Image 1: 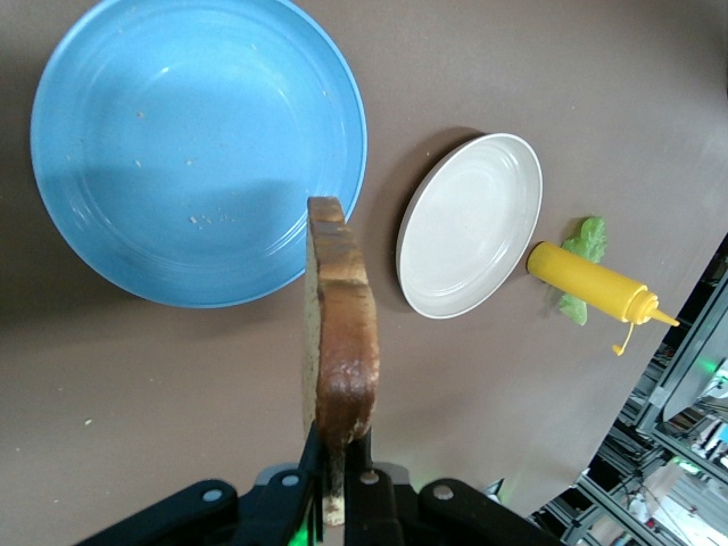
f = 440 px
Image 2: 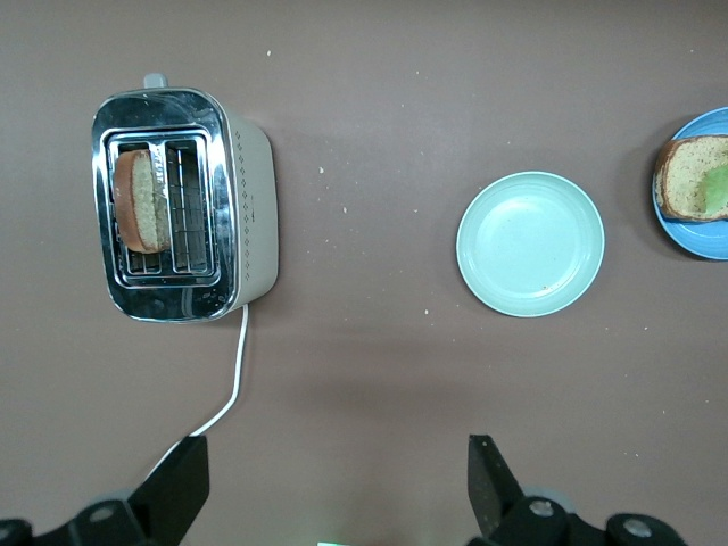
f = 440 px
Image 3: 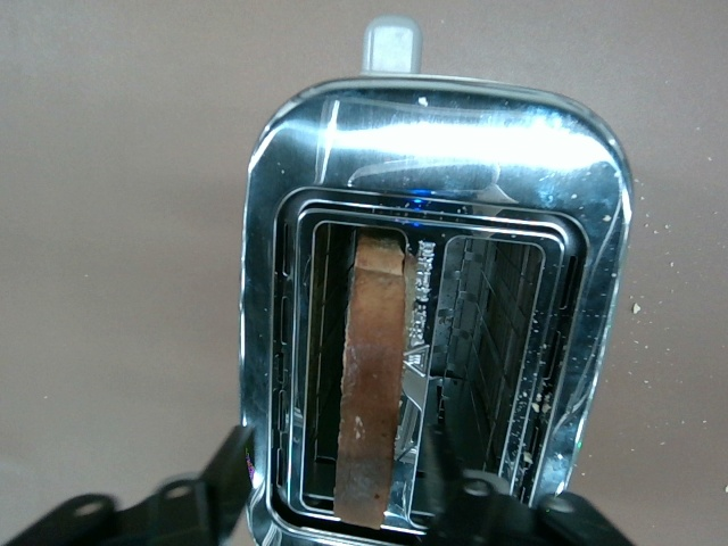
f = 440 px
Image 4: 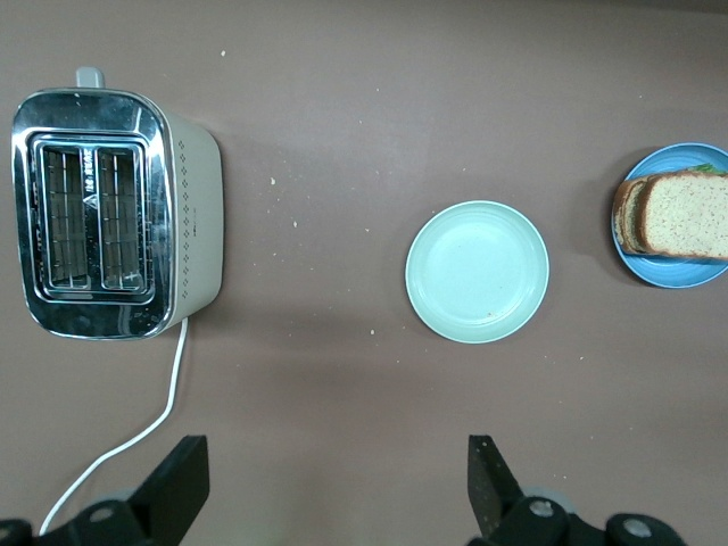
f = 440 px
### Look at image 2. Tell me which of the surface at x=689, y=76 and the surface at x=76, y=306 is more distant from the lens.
surface at x=76, y=306

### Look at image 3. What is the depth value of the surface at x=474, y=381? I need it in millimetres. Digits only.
223

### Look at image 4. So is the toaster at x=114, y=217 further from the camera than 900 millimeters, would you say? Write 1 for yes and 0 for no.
0

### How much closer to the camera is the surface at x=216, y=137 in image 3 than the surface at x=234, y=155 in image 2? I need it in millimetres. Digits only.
127

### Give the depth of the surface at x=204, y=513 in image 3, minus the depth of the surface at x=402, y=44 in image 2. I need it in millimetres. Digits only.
-494

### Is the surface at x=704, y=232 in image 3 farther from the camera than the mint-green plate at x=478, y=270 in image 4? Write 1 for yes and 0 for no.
0

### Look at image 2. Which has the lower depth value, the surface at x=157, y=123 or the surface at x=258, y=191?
surface at x=157, y=123

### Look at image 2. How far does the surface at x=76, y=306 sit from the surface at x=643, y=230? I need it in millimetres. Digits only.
842

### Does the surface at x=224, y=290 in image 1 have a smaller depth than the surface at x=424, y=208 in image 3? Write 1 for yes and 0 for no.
0

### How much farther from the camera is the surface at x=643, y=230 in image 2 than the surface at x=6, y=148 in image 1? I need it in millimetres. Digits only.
384

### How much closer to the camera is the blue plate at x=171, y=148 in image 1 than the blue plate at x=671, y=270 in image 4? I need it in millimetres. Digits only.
361

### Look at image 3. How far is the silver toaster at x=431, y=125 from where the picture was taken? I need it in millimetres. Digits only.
153

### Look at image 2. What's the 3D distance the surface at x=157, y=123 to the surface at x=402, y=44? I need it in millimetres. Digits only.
341

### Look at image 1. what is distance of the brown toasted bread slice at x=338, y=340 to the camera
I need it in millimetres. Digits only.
145

